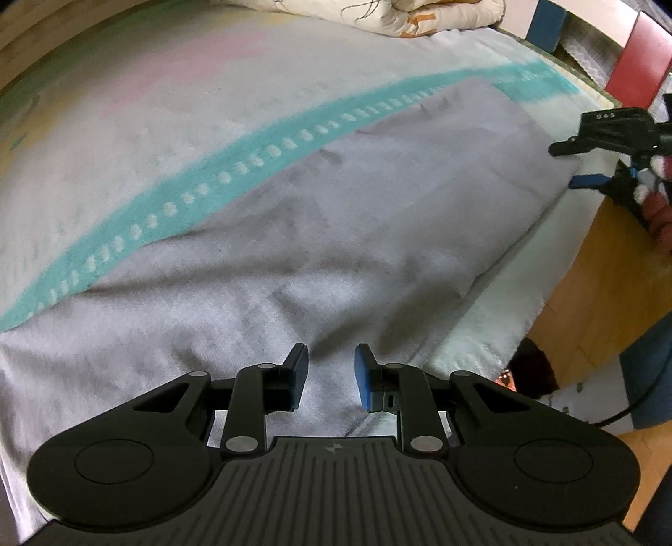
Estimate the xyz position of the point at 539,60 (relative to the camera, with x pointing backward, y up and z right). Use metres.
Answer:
(-0.587, 0.651, 0.559)

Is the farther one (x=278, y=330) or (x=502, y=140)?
(x=502, y=140)

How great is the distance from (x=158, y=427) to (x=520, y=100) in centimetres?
61.6

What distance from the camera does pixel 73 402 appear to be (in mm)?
167

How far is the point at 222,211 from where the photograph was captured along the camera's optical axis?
25.2 centimetres

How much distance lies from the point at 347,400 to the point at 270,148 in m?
0.252

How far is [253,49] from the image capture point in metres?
0.451

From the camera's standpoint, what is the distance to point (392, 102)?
0.356m

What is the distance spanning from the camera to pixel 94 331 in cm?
19.2

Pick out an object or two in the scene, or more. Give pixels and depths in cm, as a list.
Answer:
- pale fleece blanket [126, 138]: 31.7 cm

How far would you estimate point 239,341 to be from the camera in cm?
19.6

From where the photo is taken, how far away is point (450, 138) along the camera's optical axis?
317mm

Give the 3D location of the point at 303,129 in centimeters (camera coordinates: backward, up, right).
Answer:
(-31.8, 18.0, -3.9)

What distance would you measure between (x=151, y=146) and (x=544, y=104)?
636mm

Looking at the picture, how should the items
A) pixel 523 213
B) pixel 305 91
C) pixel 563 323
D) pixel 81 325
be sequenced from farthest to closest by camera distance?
1. pixel 563 323
2. pixel 305 91
3. pixel 523 213
4. pixel 81 325

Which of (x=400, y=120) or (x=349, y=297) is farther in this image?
(x=400, y=120)

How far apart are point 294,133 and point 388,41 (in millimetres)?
415

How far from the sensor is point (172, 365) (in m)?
0.186
